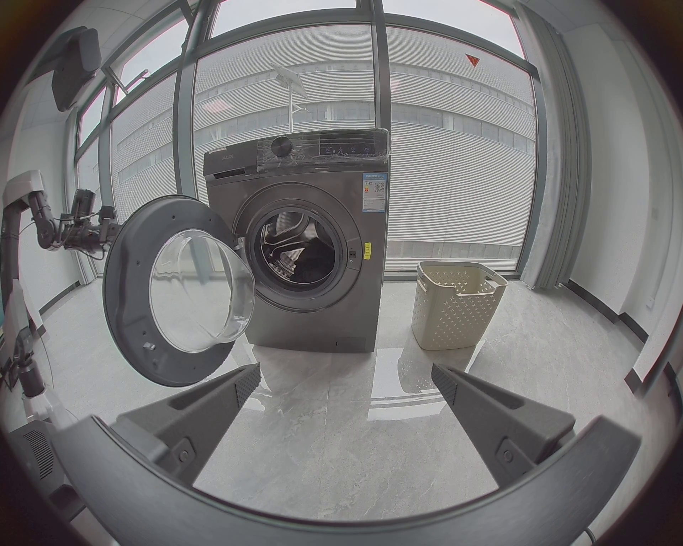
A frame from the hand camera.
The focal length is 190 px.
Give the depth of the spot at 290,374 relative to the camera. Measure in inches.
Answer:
26.7in
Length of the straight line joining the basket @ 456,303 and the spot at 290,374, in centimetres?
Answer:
71.4cm
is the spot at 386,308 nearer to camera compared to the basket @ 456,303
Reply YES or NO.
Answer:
NO
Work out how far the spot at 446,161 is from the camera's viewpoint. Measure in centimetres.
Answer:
103.9cm
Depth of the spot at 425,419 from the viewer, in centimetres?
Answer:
48.2cm
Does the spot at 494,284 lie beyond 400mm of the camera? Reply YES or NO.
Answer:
YES
